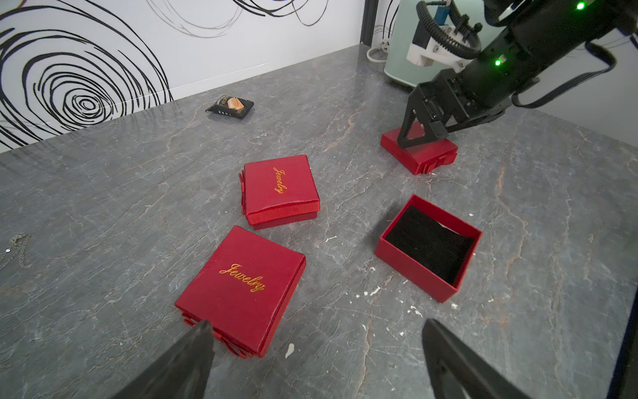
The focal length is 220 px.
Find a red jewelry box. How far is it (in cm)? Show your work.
Pixel: (238, 294)
Edge pixels: (199, 272), (284, 311)
Span in the image = √((284 - 199)² + (311 - 272)²) = 94 px
True span ≈ 8.5 cm
Distance from the camera = focal length · true span / span in the image = 220 · 8.5 / 94 = 19.9 cm
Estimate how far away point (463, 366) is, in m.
0.069
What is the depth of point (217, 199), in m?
0.310
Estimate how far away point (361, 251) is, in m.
0.262
